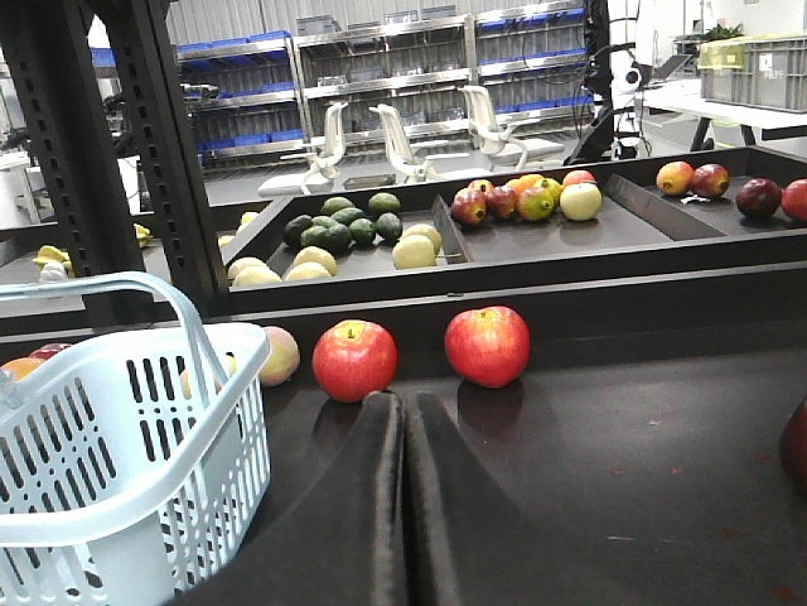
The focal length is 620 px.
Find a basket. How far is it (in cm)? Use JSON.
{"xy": [102, 445], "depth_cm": 60.3}
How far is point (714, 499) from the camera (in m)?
0.502
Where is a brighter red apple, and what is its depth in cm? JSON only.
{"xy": [486, 340], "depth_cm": 68.1}
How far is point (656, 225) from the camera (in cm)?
121.7
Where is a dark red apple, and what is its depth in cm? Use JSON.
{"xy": [758, 198], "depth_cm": 113.9}
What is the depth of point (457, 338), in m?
0.704
